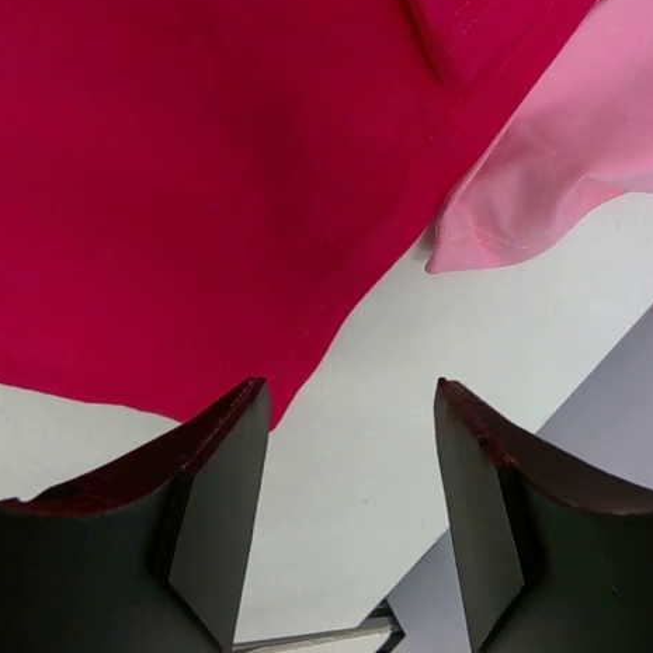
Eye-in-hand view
To keep a napkin apart from the pale pink t-shirt @ [635, 106], which side of the photo, right or left, should it be placed on?
left
Relative to the crimson hem @ [448, 162], is steering to the right a move away from or toward it?
toward
